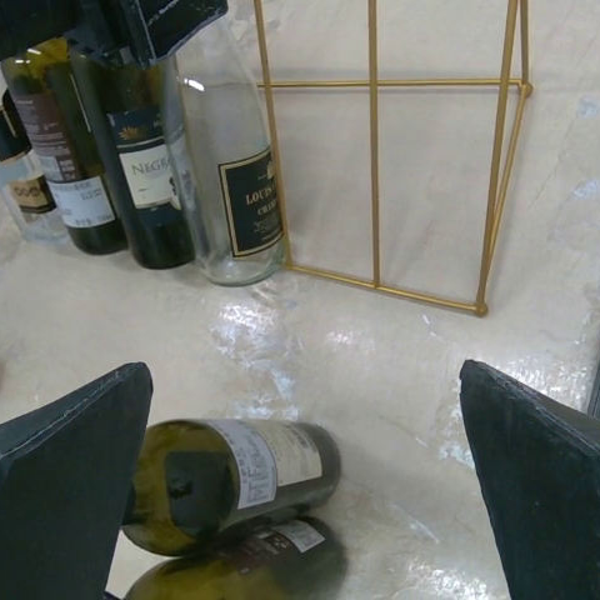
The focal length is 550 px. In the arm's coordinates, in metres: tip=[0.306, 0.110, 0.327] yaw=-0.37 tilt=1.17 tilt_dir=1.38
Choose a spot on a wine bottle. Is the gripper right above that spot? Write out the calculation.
Wine bottle: at (36, 71)
Going straight down, the gripper lands at: (457, 459)
Error right in the picture ≈ -0.287 m
Error up in the picture ≈ 0.305 m
Picture right, in the arm's axes = (cos(yaw), sin(yaw)) = (cos(-0.37), sin(-0.37)) = (0.932, -0.362)
Picture up, in the arm's axes = (-sin(yaw), cos(yaw)) = (0.362, 0.932)
Move = error right × picture right + error up × picture up = -0.287 × (0.932, -0.362) + 0.305 × (0.362, 0.932) = (-0.157, 0.388) m
New position = tip + move = (0.306, 0.110) + (-0.157, 0.388) = (0.149, 0.498) m
Distance to move = √((-0.157)² + 0.388²) = 0.419 m
Lined up (within 0.02 m)? 0.419 ≥ 0.02, so no
